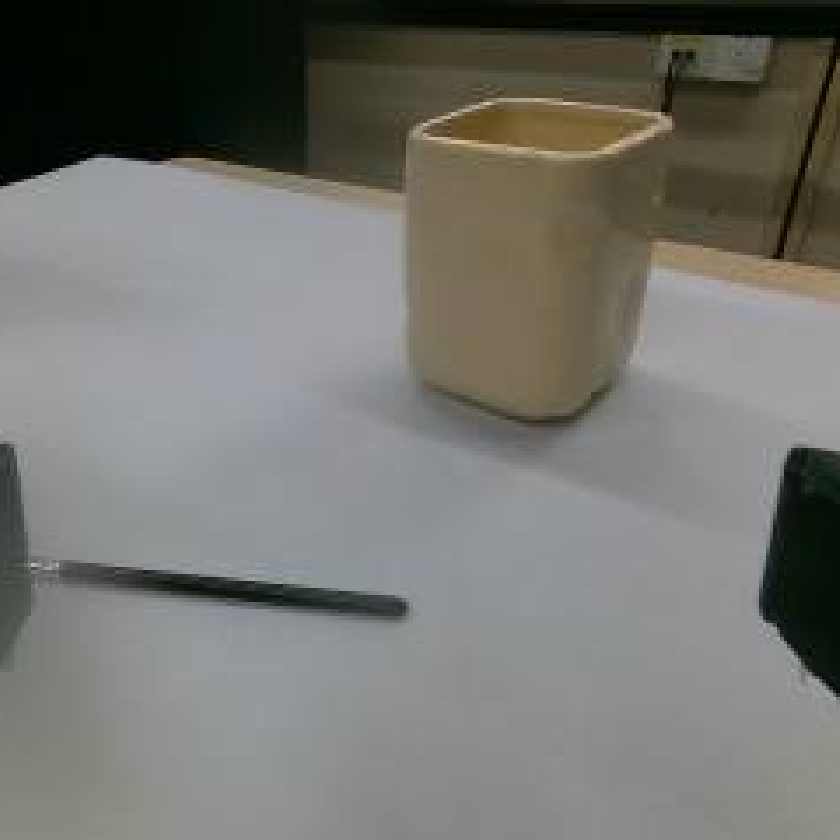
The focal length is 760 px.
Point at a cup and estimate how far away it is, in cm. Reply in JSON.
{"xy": [533, 169], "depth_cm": 25.4}
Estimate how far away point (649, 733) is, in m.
0.192
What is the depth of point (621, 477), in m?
0.280
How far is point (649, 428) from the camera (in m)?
0.304
